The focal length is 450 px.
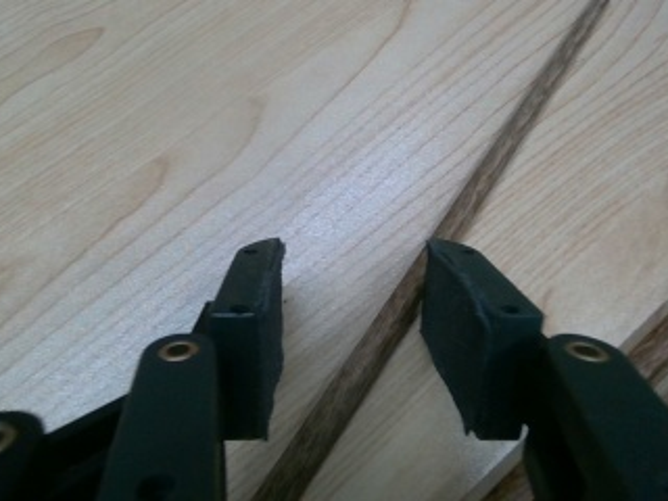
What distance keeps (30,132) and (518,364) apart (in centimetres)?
14.1

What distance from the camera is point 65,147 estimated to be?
12.6cm

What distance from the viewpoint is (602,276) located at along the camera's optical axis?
11.8cm

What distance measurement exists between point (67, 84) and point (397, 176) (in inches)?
4.12

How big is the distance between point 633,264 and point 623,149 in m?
0.036

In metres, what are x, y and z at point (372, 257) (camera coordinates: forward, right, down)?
(0.117, 0.010, 0.002)

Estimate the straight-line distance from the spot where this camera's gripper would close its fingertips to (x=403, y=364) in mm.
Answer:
24

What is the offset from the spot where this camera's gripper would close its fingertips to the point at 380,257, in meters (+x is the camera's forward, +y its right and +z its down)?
(0.003, 0.009, -0.006)

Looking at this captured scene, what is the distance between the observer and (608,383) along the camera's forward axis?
0.063m

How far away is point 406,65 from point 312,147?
0.043 m

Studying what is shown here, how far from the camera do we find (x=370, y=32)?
0.148 m

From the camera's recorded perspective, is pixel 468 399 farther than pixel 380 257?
No

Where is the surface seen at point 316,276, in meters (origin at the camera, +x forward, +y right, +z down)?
(0.115, -0.005, 0.007)

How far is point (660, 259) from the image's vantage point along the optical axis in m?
0.120

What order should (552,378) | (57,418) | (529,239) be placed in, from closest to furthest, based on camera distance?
(552,378)
(57,418)
(529,239)

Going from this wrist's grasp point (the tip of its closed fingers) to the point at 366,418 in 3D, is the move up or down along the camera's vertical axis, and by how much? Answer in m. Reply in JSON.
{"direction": "down", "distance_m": 0.030}

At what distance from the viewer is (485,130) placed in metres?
0.134

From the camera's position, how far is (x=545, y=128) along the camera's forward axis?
13.5 centimetres

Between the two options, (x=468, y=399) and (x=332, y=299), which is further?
(x=332, y=299)

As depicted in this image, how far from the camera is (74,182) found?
12.2cm

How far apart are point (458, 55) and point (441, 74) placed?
0.010 metres

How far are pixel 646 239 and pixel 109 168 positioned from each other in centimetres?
14.6

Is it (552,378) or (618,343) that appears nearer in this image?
(552,378)

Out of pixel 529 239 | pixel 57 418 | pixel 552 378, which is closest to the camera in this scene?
pixel 552 378

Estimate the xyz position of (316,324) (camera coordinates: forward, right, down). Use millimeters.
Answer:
(110, -4, 18)

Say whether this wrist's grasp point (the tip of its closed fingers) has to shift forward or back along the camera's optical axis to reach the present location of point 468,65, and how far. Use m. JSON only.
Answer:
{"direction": "forward", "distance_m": 0.030}

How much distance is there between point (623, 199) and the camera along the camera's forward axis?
0.127 metres
